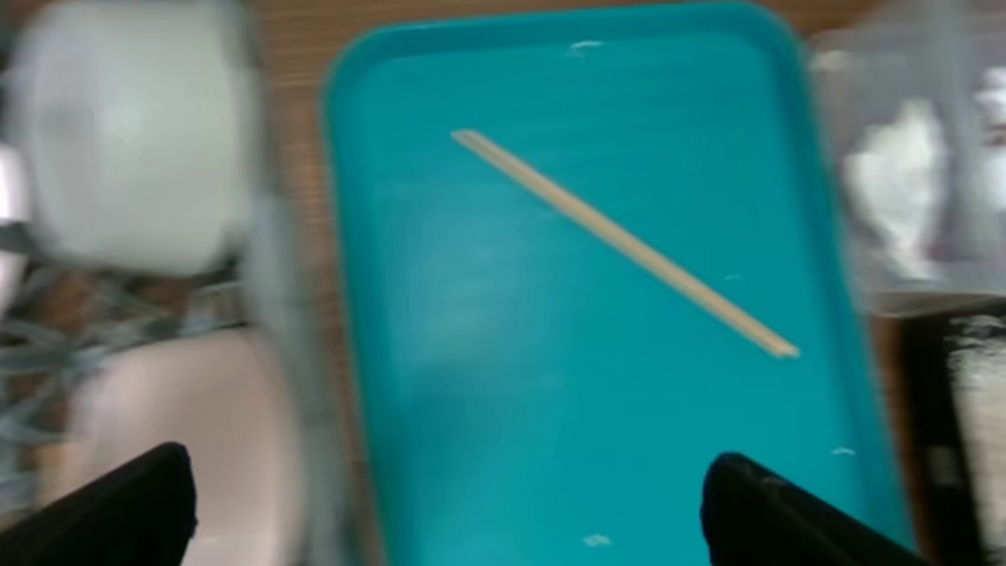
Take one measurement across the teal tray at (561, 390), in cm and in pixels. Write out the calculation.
Real size: about 30.3 cm
Edges: (353, 337), (839, 259)
Size in pixels = sqrt((839 - 353)^2 + (337 - 259)^2) = 492 px
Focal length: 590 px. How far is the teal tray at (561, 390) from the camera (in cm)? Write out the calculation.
Depth = focal length * real size / size in pixels = 590 * 30.3 / 492 = 36.3 cm
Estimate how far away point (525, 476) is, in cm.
33.0
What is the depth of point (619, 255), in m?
0.352
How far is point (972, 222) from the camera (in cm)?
35.1
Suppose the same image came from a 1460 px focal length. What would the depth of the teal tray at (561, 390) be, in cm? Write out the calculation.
Depth = focal length * real size / size in pixels = 1460 * 30.3 / 492 = 89.9 cm
